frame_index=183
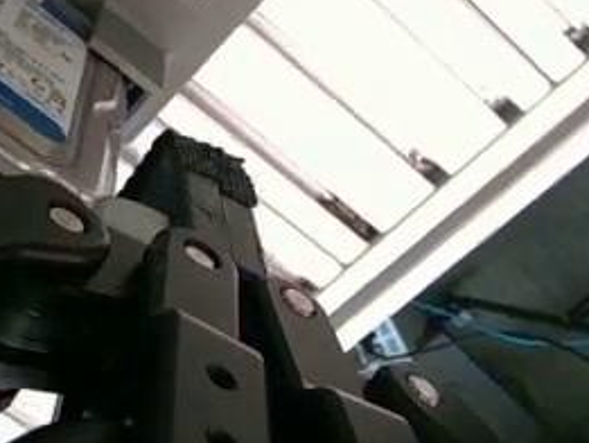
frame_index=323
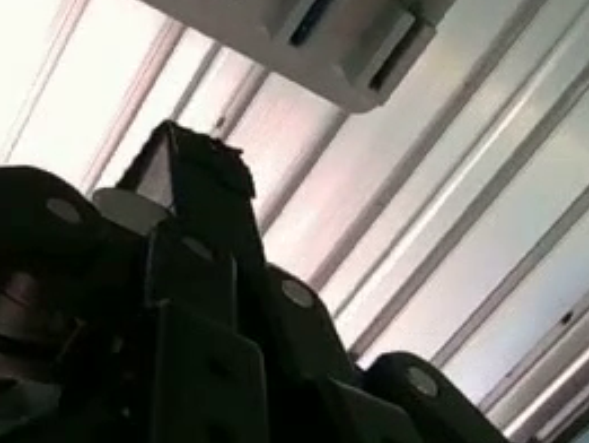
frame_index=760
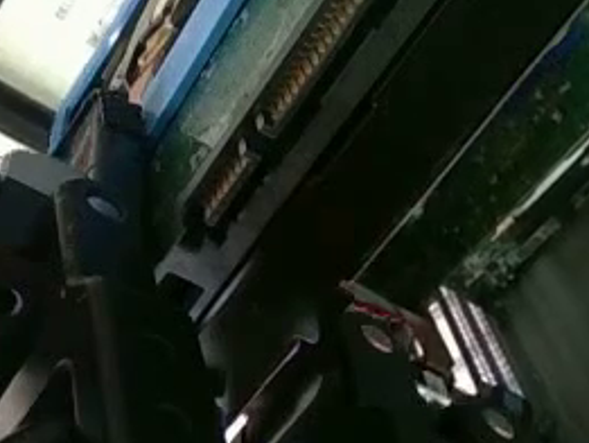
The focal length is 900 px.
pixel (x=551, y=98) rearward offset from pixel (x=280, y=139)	333 millimeters
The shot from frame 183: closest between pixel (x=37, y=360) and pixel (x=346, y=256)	Pixel (x=37, y=360)
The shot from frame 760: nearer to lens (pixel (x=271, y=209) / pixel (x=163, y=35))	Pixel (x=271, y=209)
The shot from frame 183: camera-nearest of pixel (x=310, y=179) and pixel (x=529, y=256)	Pixel (x=310, y=179)
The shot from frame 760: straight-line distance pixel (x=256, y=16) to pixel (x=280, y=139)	28 millimeters
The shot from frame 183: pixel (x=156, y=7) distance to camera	348 millimeters
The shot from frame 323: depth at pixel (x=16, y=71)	363 millimeters
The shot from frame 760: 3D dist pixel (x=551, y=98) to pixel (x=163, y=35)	315 millimeters
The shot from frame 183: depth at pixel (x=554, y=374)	1551 millimeters
